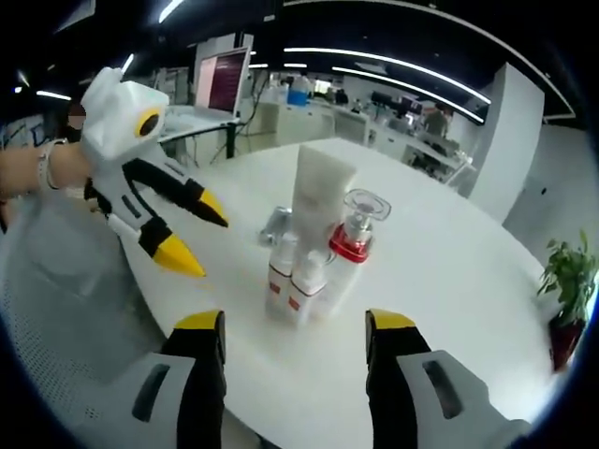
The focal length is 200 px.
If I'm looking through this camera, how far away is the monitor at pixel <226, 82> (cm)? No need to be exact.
I'd say 48 cm.
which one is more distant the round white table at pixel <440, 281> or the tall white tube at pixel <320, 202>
The round white table, I'd say.
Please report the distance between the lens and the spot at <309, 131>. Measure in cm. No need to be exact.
About 249 cm.
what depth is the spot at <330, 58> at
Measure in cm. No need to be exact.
375 cm.
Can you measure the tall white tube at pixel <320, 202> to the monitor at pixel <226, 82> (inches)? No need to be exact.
About 23 in apart.
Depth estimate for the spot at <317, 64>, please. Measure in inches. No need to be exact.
It's about 154 in away.
